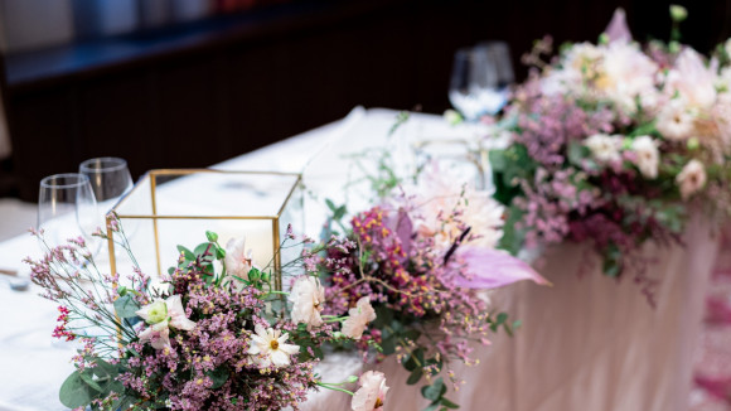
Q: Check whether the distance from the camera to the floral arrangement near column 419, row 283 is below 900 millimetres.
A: No
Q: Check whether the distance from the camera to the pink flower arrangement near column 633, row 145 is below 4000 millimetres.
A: Yes
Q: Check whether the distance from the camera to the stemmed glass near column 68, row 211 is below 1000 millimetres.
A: No
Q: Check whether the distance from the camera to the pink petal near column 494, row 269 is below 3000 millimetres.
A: Yes
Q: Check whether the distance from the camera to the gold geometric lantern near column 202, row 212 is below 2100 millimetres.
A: Yes
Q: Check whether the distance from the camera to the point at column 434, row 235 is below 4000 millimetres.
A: Yes
